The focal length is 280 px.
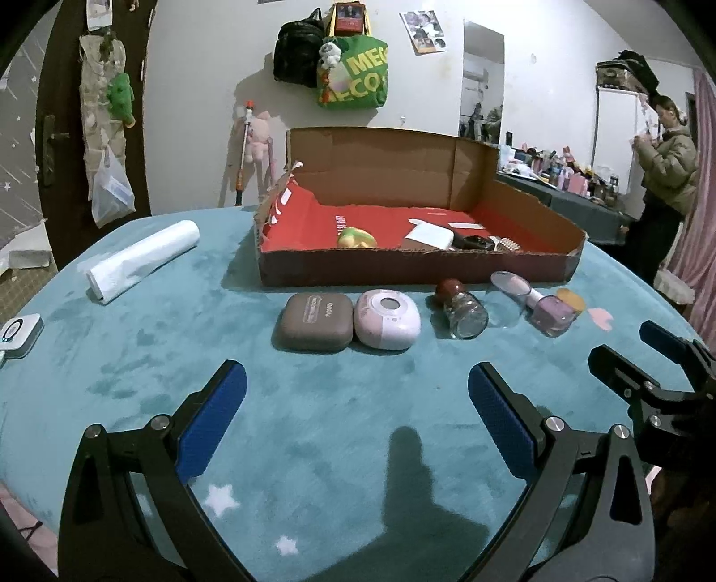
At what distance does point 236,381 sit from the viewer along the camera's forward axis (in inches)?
3.93

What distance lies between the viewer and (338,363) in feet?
0.551

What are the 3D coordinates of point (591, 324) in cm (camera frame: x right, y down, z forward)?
(24.1, 4.0, 20.3)

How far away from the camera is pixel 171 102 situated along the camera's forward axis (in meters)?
0.958

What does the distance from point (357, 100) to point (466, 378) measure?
1253 millimetres

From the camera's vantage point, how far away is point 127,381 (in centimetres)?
12.9

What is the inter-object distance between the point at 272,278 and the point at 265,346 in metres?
0.073

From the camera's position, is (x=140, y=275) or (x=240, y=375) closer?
(x=240, y=375)

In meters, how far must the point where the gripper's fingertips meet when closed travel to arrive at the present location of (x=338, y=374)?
0.036

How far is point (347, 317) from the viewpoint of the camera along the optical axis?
18.2cm

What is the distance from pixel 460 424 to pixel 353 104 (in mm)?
1303

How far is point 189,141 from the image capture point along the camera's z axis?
3.610ft

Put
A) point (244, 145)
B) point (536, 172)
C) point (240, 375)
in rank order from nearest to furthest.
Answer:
1. point (240, 375)
2. point (244, 145)
3. point (536, 172)

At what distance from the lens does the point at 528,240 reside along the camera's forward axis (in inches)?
13.35

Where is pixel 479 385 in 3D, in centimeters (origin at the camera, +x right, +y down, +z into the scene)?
(4.9, 4.0, 9.7)

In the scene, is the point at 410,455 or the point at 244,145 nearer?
the point at 410,455

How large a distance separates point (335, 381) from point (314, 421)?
30 millimetres

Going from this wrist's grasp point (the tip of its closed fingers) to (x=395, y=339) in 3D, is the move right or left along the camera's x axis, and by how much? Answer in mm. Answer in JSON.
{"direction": "right", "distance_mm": 25}

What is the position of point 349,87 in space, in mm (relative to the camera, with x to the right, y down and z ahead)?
(-26, -869, 987)

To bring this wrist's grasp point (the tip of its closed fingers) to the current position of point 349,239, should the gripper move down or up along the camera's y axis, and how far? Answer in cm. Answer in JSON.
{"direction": "up", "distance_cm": 7.6}

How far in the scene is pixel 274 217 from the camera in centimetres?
29.2

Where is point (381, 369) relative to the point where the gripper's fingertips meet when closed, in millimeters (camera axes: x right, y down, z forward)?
(16, 17, 35)

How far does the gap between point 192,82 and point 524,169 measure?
1792mm

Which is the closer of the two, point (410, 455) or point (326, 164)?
point (410, 455)

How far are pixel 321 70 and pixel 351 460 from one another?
1304mm

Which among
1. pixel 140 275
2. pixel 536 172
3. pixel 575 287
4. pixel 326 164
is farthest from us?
pixel 536 172

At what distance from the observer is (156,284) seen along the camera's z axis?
0.753 feet
